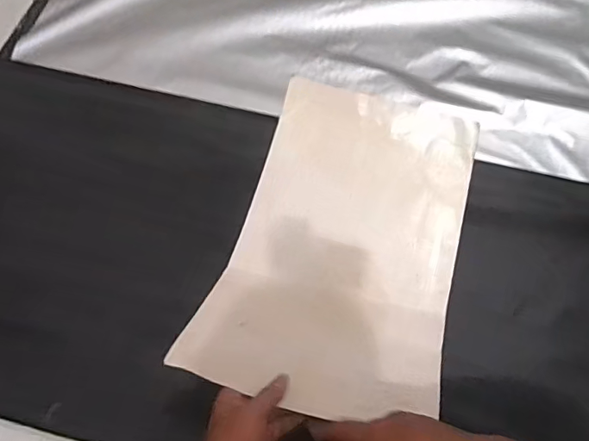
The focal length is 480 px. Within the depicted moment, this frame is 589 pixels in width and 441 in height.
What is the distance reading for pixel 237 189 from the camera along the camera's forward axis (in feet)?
2.331

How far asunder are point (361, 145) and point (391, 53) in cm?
19.7

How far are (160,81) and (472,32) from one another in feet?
1.746

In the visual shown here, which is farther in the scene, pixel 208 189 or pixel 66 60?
pixel 66 60

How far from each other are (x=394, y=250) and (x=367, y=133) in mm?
183

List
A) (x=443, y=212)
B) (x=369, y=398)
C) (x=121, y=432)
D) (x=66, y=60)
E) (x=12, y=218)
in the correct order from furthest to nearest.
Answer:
(x=66, y=60) → (x=12, y=218) → (x=443, y=212) → (x=121, y=432) → (x=369, y=398)

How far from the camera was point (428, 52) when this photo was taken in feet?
2.611

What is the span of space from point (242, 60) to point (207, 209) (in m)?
0.295

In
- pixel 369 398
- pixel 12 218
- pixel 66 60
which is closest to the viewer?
pixel 369 398

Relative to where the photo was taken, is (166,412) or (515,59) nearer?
(166,412)

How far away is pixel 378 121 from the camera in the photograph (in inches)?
28.50

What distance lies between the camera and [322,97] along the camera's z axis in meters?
0.732

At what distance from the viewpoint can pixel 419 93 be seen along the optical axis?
0.767 metres

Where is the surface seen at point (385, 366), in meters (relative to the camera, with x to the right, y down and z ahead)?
(0.107, 0.172, 0.560)

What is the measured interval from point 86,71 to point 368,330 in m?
0.613

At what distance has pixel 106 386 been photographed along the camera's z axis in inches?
24.22

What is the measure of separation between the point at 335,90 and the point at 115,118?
1.206 feet

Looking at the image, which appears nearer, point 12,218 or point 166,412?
point 166,412

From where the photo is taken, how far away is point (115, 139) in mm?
842

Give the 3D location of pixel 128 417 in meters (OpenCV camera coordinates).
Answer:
(-0.194, 0.233, 0.601)

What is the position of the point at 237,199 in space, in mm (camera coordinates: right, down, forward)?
(-79, -30, 707)

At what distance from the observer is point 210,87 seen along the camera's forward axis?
83.2cm

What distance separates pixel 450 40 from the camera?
0.802 meters
